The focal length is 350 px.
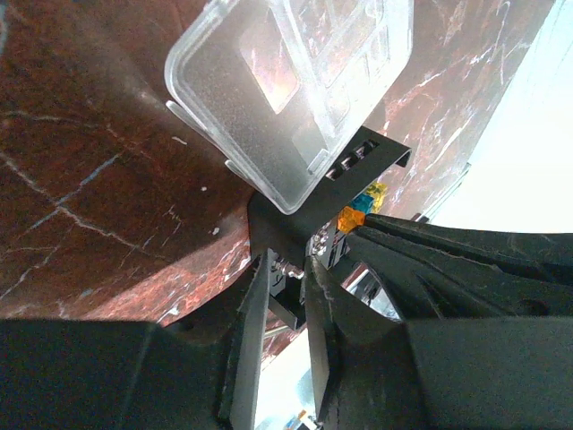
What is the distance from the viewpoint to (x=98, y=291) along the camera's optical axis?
0.111 m

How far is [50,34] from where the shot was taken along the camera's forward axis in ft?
0.218

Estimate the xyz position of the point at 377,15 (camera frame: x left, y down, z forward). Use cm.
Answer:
(-2.9, -6.4, 11.1)

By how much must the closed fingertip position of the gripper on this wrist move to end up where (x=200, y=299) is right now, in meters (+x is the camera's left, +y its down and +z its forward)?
(0.034, 0.021, 0.012)

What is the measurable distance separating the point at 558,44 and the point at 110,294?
655 mm

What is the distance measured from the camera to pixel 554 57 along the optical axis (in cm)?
51.2

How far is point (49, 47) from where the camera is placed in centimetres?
6.7

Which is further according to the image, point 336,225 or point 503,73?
point 503,73

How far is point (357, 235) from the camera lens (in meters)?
0.162

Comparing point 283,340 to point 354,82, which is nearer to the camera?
point 354,82

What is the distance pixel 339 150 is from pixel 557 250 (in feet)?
0.279

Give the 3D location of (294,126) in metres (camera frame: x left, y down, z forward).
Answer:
(-0.002, -0.027, 0.108)

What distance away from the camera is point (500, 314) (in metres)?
0.114

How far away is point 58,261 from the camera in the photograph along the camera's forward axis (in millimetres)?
94

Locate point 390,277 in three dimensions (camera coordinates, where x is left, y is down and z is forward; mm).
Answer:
(-47, 28, 160)

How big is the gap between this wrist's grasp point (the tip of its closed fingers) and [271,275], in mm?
33

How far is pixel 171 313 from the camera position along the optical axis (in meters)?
0.150

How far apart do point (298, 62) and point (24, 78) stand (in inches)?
2.43

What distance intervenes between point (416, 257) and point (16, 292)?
5.18 inches

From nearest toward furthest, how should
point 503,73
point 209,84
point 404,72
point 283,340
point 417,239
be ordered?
1. point 209,84
2. point 417,239
3. point 404,72
4. point 283,340
5. point 503,73

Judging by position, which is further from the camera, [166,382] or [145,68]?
[145,68]

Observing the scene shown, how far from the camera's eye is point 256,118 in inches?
3.62

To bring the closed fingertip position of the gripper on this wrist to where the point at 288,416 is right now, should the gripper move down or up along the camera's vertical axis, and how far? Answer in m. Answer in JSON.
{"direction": "down", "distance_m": 0.300}

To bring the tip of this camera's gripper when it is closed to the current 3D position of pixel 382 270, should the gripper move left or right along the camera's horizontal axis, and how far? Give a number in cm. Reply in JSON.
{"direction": "right", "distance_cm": 5.0}

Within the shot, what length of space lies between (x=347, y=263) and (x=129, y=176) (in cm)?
15.6

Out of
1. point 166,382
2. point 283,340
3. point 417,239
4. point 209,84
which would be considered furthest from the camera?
point 283,340

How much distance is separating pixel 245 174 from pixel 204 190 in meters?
0.025
